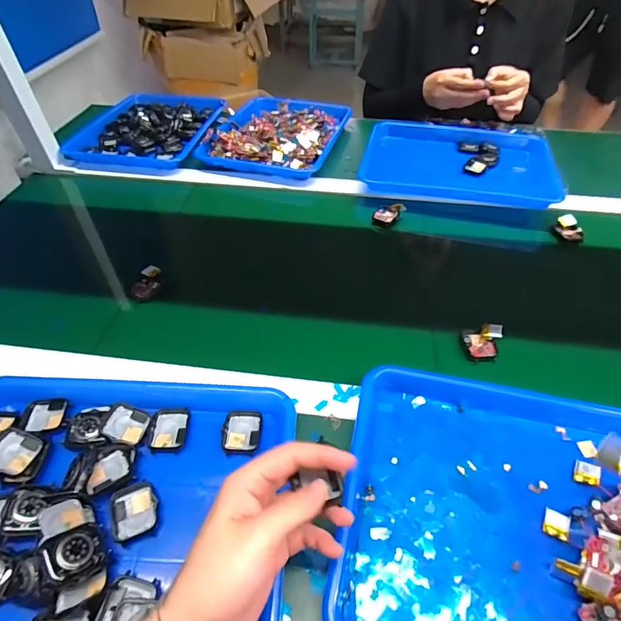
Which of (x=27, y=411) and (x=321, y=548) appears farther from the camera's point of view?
(x=27, y=411)

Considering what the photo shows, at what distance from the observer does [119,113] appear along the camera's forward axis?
2.861ft

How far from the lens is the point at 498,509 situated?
36.0 cm

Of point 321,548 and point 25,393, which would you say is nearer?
point 321,548

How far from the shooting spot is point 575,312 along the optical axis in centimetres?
151.5

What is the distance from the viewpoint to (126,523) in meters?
0.350

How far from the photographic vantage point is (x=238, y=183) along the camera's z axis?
0.762 meters

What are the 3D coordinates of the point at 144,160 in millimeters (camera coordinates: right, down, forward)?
(-315, -283, 767)

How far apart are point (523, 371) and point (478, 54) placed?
2.243ft

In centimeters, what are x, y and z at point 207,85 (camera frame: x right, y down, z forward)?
(-45.2, -98.9, 178.4)

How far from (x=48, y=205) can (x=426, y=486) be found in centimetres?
81.9

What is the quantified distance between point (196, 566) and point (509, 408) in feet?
1.104

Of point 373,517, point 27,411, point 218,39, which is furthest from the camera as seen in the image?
point 218,39

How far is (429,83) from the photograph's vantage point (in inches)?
32.08

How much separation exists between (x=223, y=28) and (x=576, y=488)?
1942 millimetres

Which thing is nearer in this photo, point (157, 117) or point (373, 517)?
point (373, 517)

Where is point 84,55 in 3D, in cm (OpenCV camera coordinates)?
(-90.6, -102.4, 163.0)

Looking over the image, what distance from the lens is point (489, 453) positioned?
39.3 cm

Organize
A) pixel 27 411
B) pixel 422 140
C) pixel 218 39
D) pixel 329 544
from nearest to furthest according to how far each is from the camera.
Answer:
pixel 329 544 → pixel 27 411 → pixel 422 140 → pixel 218 39

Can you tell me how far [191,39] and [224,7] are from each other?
0.201 meters

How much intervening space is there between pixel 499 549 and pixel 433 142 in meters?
0.687

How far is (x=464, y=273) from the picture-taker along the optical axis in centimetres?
174.9

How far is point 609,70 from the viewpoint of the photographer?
5.347 feet
